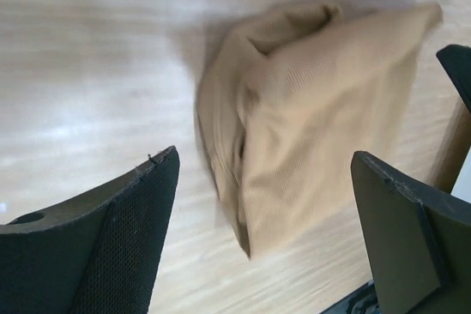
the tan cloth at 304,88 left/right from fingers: Right by 2.0 cm.
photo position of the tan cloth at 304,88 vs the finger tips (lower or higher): Higher.
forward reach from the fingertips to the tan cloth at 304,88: 5.2 cm.
